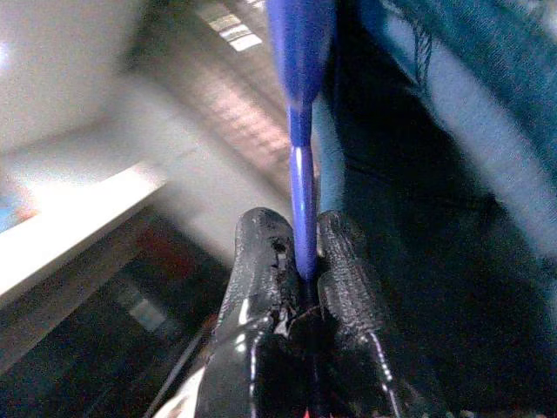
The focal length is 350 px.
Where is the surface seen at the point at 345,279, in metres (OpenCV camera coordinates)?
(0.013, 0.014, 0.066)

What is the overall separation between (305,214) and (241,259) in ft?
0.053

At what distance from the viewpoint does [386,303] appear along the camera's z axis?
2.45 inches

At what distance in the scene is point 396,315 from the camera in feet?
0.200

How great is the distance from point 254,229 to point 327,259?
1.8cm

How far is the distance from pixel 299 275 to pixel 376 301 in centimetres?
1.7

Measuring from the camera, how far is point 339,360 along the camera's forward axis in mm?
58

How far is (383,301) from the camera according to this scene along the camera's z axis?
0.205 feet

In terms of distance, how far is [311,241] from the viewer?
7.3cm

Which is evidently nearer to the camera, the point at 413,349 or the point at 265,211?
the point at 413,349

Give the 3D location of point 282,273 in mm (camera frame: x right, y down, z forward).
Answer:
(1, 13, 66)

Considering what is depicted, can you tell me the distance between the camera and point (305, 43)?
0.233 feet

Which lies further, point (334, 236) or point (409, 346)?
point (334, 236)

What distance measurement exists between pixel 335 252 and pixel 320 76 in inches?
1.49

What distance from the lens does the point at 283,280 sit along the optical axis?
65 millimetres

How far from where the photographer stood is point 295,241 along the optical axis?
74 mm

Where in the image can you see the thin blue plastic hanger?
(299, 104)
